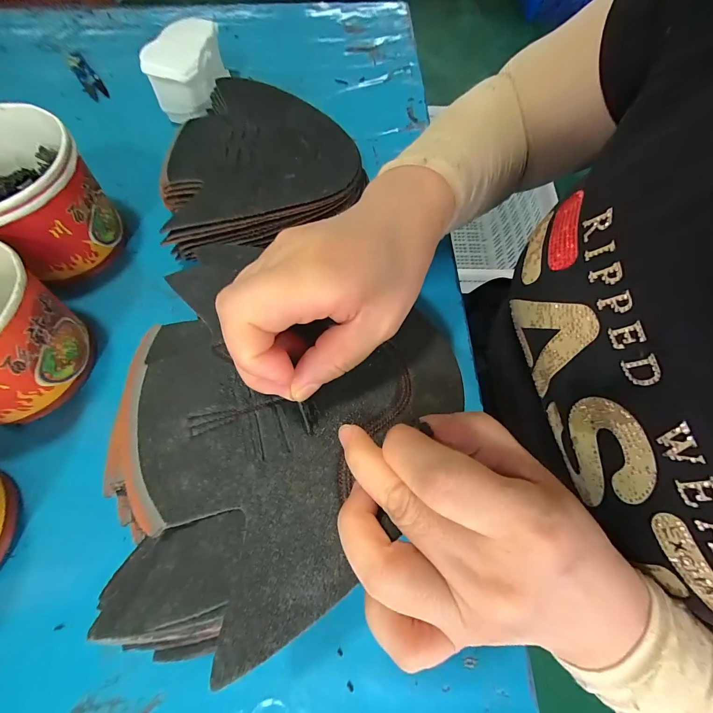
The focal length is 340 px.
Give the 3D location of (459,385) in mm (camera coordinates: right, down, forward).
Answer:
(60, 17, 196)

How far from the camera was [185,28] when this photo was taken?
36.5 cm

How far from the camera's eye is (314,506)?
0.16 metres

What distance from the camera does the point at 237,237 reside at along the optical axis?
289 mm

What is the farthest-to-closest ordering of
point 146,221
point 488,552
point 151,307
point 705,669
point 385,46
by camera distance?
point 385,46, point 146,221, point 151,307, point 705,669, point 488,552

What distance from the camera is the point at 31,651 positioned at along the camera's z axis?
0.20m

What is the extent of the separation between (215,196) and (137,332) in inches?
5.21

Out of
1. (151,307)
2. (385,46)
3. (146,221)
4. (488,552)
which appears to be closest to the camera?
(488,552)

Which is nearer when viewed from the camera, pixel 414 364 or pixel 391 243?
pixel 391 243

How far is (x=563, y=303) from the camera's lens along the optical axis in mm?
188

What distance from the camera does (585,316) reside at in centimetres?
17.9

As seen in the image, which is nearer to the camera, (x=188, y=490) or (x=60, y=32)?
(x=188, y=490)

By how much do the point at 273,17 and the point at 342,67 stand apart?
167 mm

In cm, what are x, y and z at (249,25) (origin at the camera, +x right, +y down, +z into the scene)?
(-15.9, -49.1, 50.0)

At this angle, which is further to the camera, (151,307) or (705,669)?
(151,307)

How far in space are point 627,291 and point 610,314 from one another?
0.50 inches

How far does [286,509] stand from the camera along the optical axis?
15.8cm

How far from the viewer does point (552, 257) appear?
0.20m

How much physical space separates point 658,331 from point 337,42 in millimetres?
572

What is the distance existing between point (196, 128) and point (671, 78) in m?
0.36

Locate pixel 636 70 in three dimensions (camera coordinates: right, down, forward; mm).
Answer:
(146, -149, 176)

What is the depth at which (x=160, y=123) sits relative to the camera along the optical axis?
0.41m

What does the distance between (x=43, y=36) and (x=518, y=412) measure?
81.4 cm
